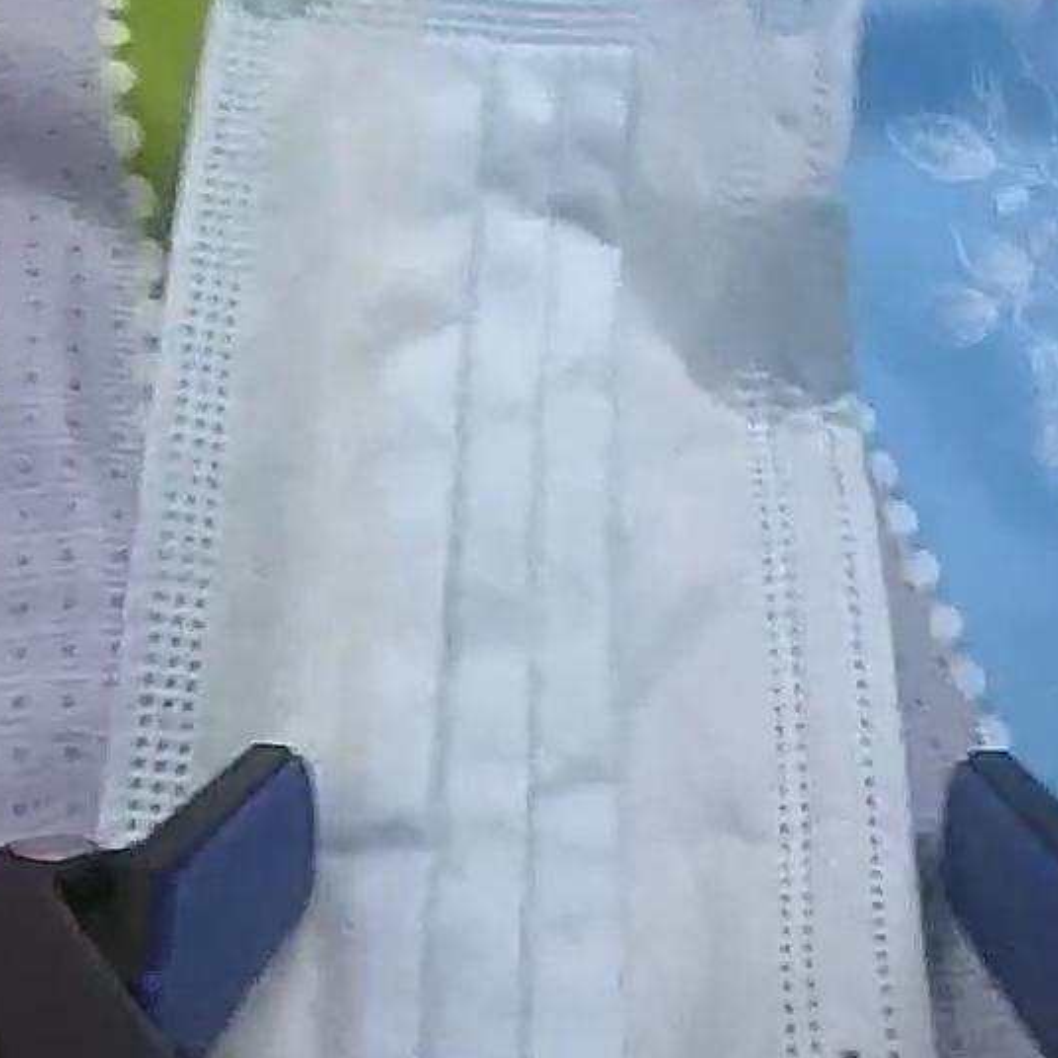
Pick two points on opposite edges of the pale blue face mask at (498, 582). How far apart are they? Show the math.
Real span ≈ 9.5 cm
Opposite edges: (134, 587), (898, 578)
Span in the image = √((898 - 134)² + (587 - 578)²) = 764 px
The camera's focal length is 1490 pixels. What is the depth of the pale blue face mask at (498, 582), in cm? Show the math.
Depth = focal length · real span / span in the image = 1490 · 9.5 / 764 = 18.5 cm
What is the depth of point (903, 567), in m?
0.200
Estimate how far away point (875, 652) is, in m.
0.182
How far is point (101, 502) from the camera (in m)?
0.179
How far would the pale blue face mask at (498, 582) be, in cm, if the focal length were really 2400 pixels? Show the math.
Depth = focal length · real span / span in the image = 2400 · 9.5 / 764 = 29.8 cm
